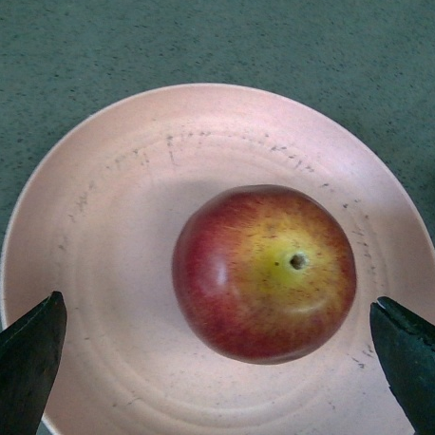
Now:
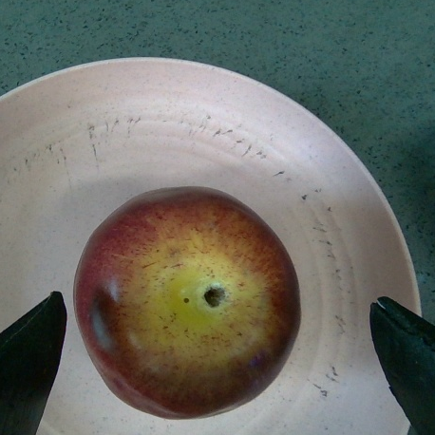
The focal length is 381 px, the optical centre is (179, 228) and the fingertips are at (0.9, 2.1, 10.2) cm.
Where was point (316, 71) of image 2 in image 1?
[354, 103]
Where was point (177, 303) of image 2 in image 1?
[271, 265]
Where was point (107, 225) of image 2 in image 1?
[213, 208]
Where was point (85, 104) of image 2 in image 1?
[167, 118]
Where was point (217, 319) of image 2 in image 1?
[301, 278]
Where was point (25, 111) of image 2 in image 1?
[120, 121]
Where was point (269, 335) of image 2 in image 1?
[338, 292]
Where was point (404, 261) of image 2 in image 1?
[432, 264]
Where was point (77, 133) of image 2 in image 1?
[158, 141]
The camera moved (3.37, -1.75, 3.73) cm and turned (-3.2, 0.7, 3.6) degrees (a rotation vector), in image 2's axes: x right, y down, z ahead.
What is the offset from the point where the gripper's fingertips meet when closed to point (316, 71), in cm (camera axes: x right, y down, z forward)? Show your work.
Match in image 1: (354, 103)
Lens distortion: small
Corrected for the turn = (354, 103) rotated by (3.2, -0.7, -3.6) degrees = (343, 69)
Disparity in x = 343 - 316 = 27 px
Pixels from centre = 343 - 179 = 164 px
Depth = (focal length × move right - pixels from centre × move ahead) / disparity = (381 × 3.37 - 164 × 3.73) / 27 = (1283.97 - 611.72) / 27 = 672.25 / 27 = 24.9 cm
Right of the camera ≈ 9.1 cm
Down from the camera ≈ -10.4 cm
From the fingertips = (right, down, depth) - fingertips = (9.1, -10.4, 24.9) - (0.9, 2.1, 10.2) = (8.2, -12.5, 14.7) cm
Between the fingers? no
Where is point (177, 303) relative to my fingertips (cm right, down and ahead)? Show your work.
Match in image 1: (271, 265)
Lens distortion: small
Corrected for the turn = (271, 265) rotated by (3.2, -0.7, -3.6) degrees = (267, 238)
Disparity in x = 267 - 177 = 90 px
Pixels from centre = 267 - 179 = 88 px
Depth = (focal length × move right - pixels from centre × move ahead) / disparity = (381 × 3.37 - 88 × 3.73) / 90 = (1283.97 - 328.24) / 90 = 955.73 / 90 = 10.6 cm
Right of the camera = (x - centre x) × depth / focal length = (177 - 179) × 10.6 / 381 = -0.1 cm
Down from the camera = (y - centre y) × depth / focal length = (303 - 228) × 10.6 / 381 = 2.1 cm
From the fingertips = (right, down, depth) - fingertips = (-0.1, 2.1, 10.6) - (0.9, 2.1, 10.2) = (-1.0, 0.0, 0.4) cm
Between the fingers? yes
